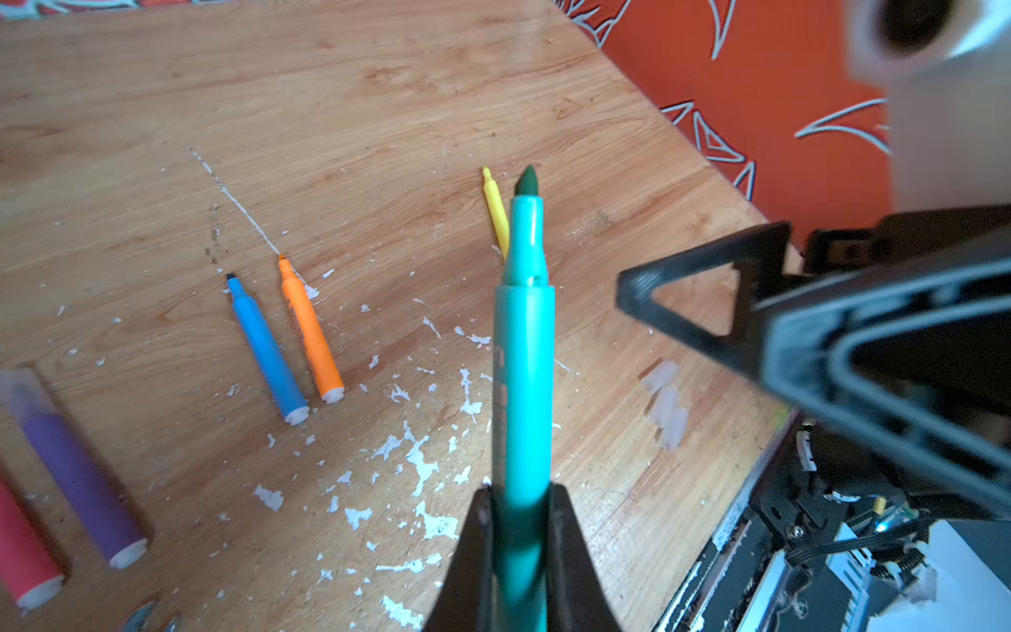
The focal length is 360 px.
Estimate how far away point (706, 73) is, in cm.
55.3
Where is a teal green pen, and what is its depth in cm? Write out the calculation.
Location: (524, 295)
Edge pixels: (493, 398), (552, 399)
Span in the image = √((552 − 493)² + (399 − 398)²) = 59 px
True span ≈ 1.4 cm
Depth = focal length × true span / span in the image = 360 × 1.4 / 59 = 8.5 cm
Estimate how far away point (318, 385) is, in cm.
25.5
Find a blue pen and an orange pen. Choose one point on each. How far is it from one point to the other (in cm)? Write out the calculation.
Blue pen: pixel (289, 400), depth ≈ 24.5 cm
Orange pen: pixel (317, 352), depth ≈ 26.2 cm
Difference across the image ≈ 3.1 cm
Depth difference = 26.2 − 24.5 = 1.7 cm
Total distance = √(difference across the image² + depth difference²) = √(3.1² + 1.7²) = 3.5 cm
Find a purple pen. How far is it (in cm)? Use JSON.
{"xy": [114, 530], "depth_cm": 19.6}
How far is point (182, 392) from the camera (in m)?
0.240
